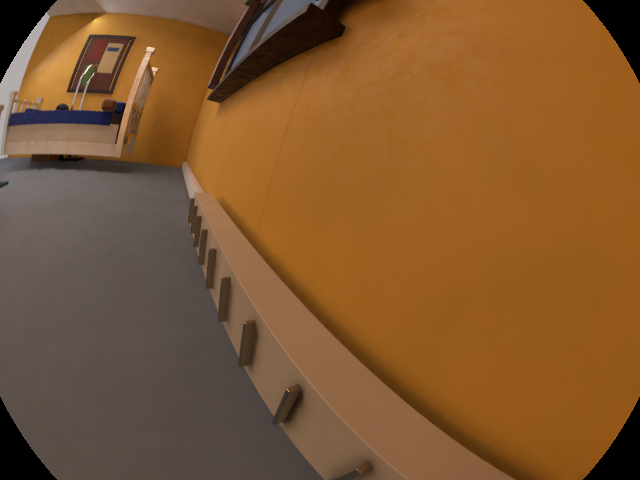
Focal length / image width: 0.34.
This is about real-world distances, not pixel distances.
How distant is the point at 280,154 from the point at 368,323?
1.500ft

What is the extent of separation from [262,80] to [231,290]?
2.766 ft

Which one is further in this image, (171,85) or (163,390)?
(171,85)

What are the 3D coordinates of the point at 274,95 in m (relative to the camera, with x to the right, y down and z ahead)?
(-0.154, -0.490, 0.604)

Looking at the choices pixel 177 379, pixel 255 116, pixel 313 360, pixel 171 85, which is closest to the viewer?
pixel 313 360

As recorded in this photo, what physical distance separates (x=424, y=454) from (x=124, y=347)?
579mm

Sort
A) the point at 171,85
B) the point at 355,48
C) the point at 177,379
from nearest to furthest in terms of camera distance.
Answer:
the point at 177,379 < the point at 355,48 < the point at 171,85

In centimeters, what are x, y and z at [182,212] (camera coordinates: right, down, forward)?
(-89.1, -17.8, 118.8)

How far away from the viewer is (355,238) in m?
0.340

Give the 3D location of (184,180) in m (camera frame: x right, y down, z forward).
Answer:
(-1.624, -0.713, 2.153)

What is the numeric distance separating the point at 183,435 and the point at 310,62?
2.965ft

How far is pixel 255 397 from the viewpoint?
1.142 ft

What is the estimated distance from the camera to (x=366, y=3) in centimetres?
30.4

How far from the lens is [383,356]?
0.935 feet

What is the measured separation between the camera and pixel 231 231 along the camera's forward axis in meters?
0.580

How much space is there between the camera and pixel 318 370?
9.25 inches

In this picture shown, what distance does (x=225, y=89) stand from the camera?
100.1 cm

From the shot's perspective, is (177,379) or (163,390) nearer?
(163,390)

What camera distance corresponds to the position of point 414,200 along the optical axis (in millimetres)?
266

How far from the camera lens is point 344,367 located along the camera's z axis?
25.1cm

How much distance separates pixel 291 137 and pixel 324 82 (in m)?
0.164

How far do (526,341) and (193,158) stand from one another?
9.585ft

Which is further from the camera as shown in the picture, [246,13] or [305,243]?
[246,13]
